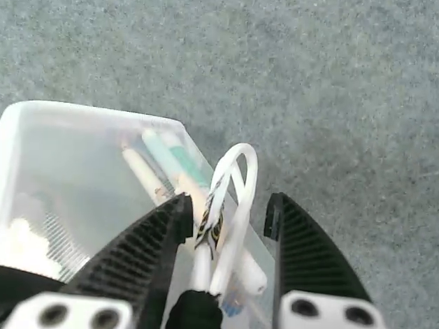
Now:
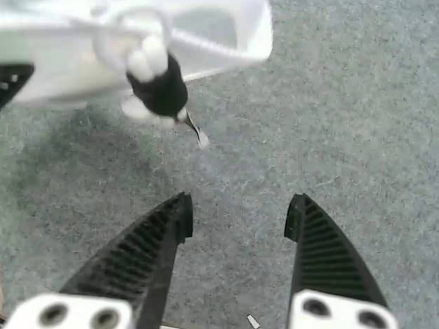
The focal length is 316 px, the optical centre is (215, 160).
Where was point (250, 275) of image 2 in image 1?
hidden
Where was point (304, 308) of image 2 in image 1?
on the gripper
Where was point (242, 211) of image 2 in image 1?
[324, 196]
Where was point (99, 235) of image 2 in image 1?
hidden
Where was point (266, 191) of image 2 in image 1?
[357, 177]
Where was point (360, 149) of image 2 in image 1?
out of view
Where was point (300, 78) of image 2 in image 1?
[422, 38]
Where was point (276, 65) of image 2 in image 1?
[394, 18]
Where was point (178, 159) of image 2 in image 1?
[257, 131]
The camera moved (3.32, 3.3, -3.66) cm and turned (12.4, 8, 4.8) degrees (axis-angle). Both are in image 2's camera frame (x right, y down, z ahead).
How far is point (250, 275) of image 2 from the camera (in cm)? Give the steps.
In image 1: hidden, so can't triangulate
Depth ≈ 29.5 cm
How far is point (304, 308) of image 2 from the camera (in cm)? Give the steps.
In image 1: it moves with the camera, so can't triangulate
Depth ≈ 7.5 cm
